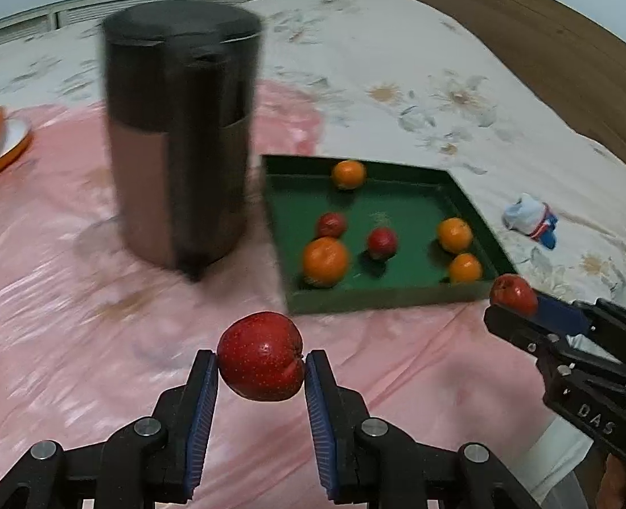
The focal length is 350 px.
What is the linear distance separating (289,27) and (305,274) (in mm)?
895

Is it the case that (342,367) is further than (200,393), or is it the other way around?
(342,367)

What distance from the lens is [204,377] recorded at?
9.3 centimetres

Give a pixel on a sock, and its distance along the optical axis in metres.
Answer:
[532, 219], 0.475 metres

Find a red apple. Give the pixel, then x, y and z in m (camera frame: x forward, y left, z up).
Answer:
(259, 354), at (0.108, 0.017, -0.032)

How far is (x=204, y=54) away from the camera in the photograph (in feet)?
0.493

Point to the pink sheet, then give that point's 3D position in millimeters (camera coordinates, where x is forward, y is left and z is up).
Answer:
(29,343), at (215, 236, -74)

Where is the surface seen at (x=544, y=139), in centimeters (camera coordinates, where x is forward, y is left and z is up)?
(66.8, -56.5, 27.3)

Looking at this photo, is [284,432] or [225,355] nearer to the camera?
[225,355]

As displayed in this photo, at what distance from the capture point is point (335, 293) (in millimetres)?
302

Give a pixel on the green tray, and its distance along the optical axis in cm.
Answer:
(393, 297), 32.7 cm

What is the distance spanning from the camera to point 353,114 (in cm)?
63.8

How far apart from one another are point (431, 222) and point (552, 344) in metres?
0.333

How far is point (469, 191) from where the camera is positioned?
540 millimetres

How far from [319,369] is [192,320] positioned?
0.205 m

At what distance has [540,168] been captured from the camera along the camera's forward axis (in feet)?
2.058

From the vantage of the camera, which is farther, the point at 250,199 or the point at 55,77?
the point at 55,77

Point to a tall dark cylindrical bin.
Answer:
(180, 136)

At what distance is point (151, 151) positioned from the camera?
0.232 m

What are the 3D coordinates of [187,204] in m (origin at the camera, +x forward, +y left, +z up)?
(0.214, 0.080, 0.033)

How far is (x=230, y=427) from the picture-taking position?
217 millimetres

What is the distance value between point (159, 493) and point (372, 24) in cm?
104.9
